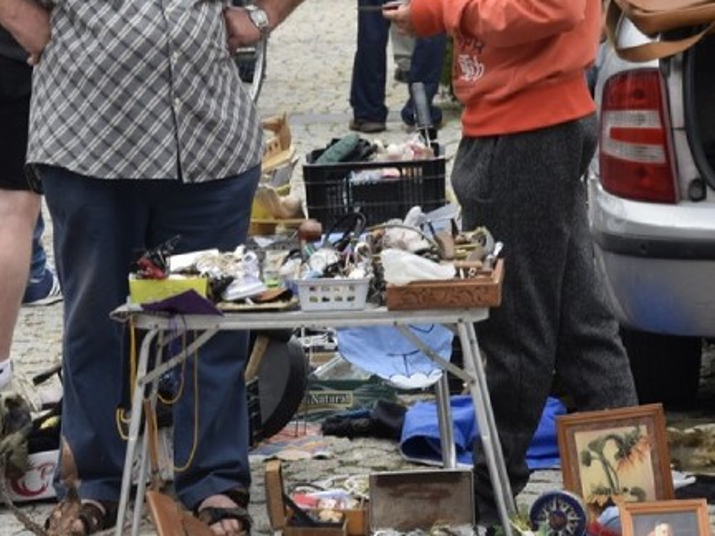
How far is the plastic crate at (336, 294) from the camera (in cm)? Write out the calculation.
Endpoints: (295, 294), (368, 293)
Real size ≈ 14.7 cm
Size in the image = √((368 − 295)² + (294 − 293)²) = 73 px
Focal length ≈ 3870 px
Depth = focal length × real size / size in the image = 3870 × 14.7 / 73 = 779.3 cm
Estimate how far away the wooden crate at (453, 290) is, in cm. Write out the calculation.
Endpoints: (384, 292), (502, 284)
Real size ≈ 23.5 cm
Size in the image = √((502 − 384)² + (292 − 284)²) = 118 px
Depth = focal length × real size / size in the image = 3870 × 23.5 / 118 = 770.7 cm
